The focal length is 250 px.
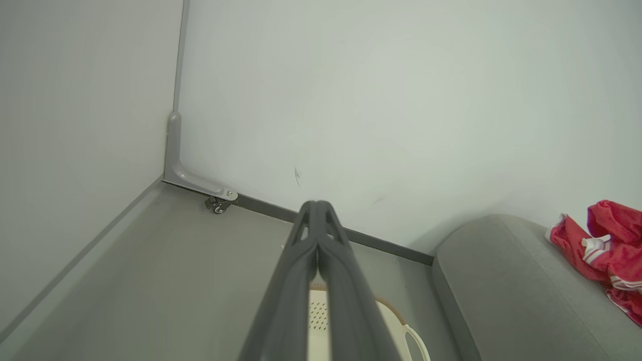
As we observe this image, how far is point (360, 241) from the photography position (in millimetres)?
848

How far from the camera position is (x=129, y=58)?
0.376 m

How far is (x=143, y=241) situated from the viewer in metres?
0.566

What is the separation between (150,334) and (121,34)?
0.509 metres

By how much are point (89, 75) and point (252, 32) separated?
309 millimetres

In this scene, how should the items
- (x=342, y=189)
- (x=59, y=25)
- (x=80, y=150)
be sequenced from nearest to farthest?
(x=59, y=25), (x=80, y=150), (x=342, y=189)

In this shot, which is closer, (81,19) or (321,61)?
(81,19)

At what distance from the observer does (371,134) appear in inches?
25.04

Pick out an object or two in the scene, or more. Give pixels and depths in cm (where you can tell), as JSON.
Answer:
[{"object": "basket", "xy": [321, 321]}, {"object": "seat", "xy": [501, 296], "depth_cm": 55.5}]

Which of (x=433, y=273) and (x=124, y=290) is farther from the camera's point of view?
(x=433, y=273)

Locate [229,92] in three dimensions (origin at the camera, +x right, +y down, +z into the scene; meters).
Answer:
(-0.218, -0.197, 0.581)

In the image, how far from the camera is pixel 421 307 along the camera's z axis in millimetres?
747

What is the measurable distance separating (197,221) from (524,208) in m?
0.984

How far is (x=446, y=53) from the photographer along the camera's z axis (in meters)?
0.526

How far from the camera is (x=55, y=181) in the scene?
0.322 m

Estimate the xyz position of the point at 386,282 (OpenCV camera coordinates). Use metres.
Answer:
(0.208, 0.341, 0.772)

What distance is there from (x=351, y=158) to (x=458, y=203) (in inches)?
14.63

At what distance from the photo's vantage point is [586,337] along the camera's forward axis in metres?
0.403
